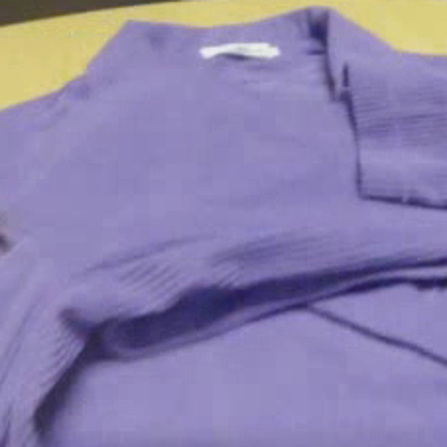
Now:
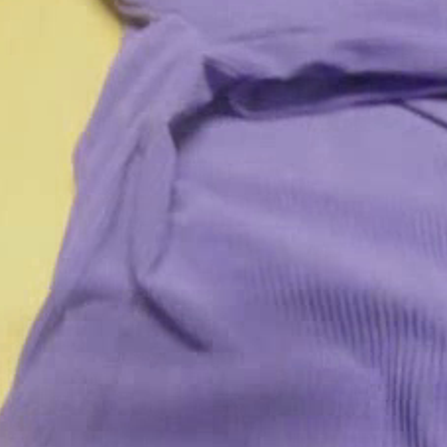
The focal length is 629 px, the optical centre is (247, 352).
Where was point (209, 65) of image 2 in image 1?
[69, 317]
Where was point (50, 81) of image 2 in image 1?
out of view
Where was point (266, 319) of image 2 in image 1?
out of view
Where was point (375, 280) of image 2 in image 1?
out of view
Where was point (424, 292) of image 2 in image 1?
out of view
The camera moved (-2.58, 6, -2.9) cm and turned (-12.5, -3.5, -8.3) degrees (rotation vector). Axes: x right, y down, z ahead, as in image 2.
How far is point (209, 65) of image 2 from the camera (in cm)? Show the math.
Same point in image 1: (69, 317)
Lens distortion: too large to triangulate
Depth by eye: about 23.2 cm
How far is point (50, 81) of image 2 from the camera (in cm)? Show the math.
Same point in image 1: out of view, so can't triangulate
Depth by eye: about 27.8 cm
